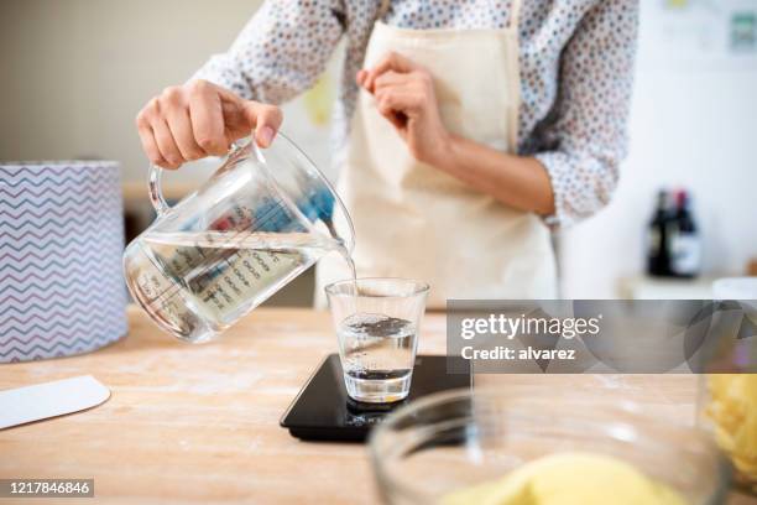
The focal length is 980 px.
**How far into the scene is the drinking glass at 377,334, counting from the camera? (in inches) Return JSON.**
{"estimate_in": 30.0}

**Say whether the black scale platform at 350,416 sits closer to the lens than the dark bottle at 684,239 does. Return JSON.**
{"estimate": true}

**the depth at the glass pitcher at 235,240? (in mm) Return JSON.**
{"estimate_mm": 763}

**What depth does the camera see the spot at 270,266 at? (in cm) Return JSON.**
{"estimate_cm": 77.1}

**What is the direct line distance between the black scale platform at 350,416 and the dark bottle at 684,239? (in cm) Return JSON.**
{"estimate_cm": 137.9}

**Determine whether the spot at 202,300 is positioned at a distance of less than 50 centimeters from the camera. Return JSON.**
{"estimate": false}

